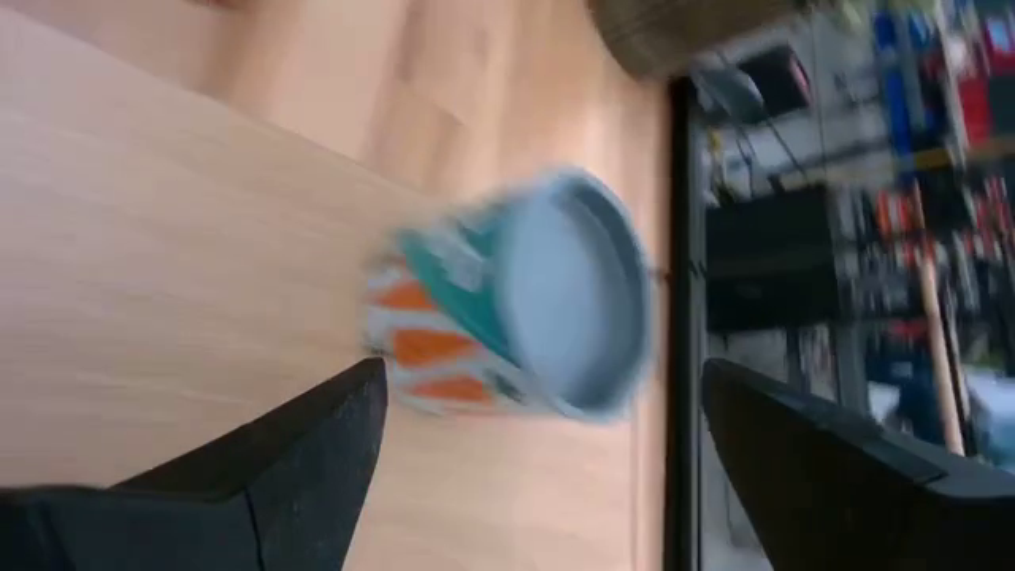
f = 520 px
The span of the small can near (509, 303) along its longest direction is 8.3 cm.
The estimated width of the small can near (509, 303) is 5.4 cm.
Along the camera's viewing axis, the small can near (509, 303) is 11.6 cm out.
The camera is separated from the teal label near (449, 252) by 12.8 cm.
